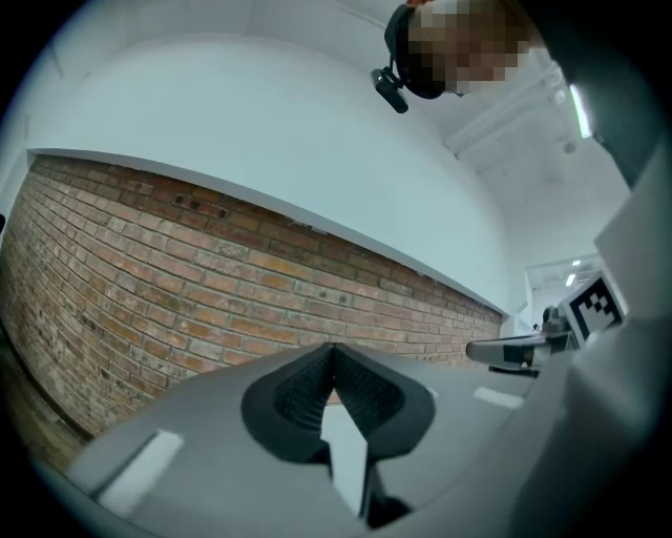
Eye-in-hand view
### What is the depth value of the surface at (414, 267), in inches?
27.6

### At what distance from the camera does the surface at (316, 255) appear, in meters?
0.589

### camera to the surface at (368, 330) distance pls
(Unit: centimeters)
63.2

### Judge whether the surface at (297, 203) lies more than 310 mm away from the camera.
yes

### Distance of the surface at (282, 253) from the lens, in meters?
0.540

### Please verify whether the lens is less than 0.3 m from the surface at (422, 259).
no

